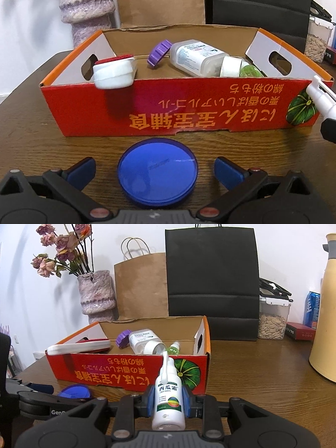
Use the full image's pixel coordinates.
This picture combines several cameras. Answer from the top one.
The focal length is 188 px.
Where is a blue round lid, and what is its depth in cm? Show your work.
Pixel: (158, 173)
Edge pixels: (117, 173), (198, 173)
Apparent span = 198 − 117 = 81 px
Real span ≈ 6.5 cm
Distance from the camera = focal length × real span ÷ apparent span = 188 × 6.5 ÷ 81 = 15.1 cm
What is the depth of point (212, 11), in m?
0.329
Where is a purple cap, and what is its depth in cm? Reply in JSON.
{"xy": [159, 53], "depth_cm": 29.1}
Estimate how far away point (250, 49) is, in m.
0.337
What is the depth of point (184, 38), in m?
0.342
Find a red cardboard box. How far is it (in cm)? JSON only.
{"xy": [182, 107], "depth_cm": 16.7}
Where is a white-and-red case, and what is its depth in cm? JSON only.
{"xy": [113, 71], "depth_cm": 10.8}
